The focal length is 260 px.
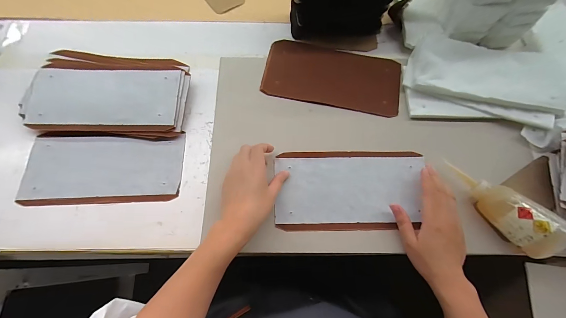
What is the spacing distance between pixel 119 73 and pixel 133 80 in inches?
1.24

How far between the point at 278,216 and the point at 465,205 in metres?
0.290

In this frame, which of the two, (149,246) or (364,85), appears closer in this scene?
(149,246)

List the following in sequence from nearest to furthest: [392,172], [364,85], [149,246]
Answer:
[149,246], [392,172], [364,85]

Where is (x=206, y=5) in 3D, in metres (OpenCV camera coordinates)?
(-0.165, -0.331, 0.567)

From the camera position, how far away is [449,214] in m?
0.379

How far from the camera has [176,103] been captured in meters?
0.461

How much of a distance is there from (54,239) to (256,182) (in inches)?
12.71

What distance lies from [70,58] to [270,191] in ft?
1.523

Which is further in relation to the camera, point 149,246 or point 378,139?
point 378,139

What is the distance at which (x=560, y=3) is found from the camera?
534 millimetres

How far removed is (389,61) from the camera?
0.512m

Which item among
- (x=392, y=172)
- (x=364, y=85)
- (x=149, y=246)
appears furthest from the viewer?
(x=364, y=85)

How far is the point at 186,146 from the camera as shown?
453mm

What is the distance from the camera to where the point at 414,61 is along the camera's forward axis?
49.0 cm

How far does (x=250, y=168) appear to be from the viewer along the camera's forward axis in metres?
0.378

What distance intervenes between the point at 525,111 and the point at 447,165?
0.607 feet

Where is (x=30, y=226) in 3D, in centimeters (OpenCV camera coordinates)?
(-38.4, 10.3, 40.0)

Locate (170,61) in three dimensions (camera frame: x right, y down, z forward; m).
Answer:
(-0.222, -0.192, 0.519)

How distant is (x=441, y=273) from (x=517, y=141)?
28.5 cm

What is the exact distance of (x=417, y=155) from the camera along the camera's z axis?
44.7 centimetres

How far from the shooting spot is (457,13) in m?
0.476

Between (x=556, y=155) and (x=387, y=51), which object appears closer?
(x=556, y=155)
